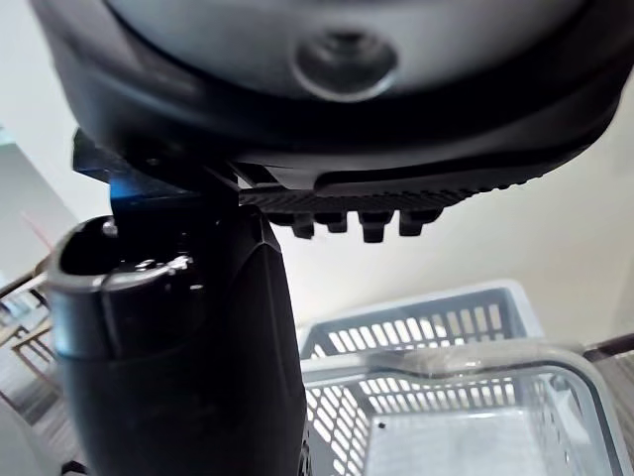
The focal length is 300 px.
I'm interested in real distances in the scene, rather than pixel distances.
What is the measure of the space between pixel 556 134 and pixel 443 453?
1.362 feet

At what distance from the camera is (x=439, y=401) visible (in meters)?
0.389

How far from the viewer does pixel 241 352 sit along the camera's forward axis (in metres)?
0.061

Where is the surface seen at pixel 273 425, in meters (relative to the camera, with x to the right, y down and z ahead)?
(-0.011, 0.043, 0.070)

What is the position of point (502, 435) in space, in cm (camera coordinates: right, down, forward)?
(20.8, 22.3, 34.5)

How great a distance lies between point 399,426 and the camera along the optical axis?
1.282 ft

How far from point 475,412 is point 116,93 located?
45.8 cm

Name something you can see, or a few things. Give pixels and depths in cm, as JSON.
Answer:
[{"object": "basket", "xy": [446, 396], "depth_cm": 38.7}]

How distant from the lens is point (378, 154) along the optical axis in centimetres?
5.6

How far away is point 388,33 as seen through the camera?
0.144 ft

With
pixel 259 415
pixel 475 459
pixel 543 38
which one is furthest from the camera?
pixel 475 459

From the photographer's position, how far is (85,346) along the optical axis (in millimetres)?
47

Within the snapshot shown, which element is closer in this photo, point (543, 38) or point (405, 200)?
point (543, 38)

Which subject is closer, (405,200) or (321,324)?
(405,200)

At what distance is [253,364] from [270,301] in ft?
0.045

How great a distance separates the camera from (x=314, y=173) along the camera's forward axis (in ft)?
0.207

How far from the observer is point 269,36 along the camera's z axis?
0.044 m

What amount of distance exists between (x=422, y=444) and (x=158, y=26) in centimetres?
45.5
